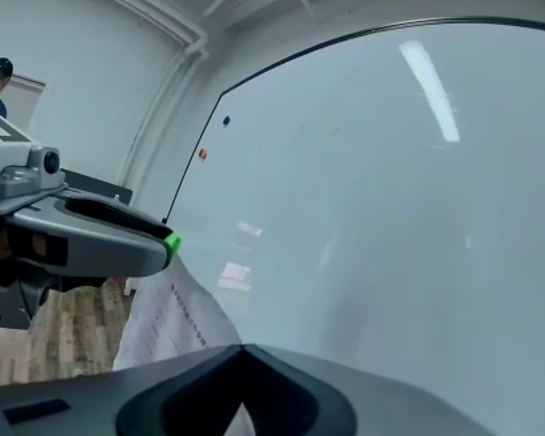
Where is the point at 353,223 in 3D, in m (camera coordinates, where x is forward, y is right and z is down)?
(0.225, 0.093, 0.005)

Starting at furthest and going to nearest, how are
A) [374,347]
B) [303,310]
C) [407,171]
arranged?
[303,310] > [407,171] > [374,347]

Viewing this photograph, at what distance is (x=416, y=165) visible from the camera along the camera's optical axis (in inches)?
7.54

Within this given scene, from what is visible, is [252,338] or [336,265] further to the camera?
[252,338]

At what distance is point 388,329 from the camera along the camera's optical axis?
161 millimetres

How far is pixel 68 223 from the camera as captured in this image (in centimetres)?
7.2

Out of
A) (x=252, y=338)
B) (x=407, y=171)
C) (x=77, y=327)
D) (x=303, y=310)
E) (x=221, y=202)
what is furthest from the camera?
(x=77, y=327)

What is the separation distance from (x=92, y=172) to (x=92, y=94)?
813 millimetres

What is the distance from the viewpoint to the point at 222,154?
1.702 feet

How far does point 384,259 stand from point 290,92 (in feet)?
1.182

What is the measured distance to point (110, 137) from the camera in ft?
5.231

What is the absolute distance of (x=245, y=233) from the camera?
35.8cm

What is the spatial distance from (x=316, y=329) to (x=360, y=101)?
0.309m

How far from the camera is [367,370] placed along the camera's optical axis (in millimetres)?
157

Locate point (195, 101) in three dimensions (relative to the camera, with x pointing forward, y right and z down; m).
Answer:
(2.086, -0.847, -1.403)

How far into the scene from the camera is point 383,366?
149mm

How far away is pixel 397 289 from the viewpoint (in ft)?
0.558

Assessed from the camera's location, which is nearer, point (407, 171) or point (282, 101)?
point (407, 171)

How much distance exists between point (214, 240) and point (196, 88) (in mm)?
2391

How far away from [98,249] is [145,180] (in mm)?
2319

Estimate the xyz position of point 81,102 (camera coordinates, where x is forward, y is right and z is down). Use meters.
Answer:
(1.301, -1.776, -1.246)

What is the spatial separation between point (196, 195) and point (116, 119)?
194.7 cm

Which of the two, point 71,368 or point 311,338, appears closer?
point 311,338
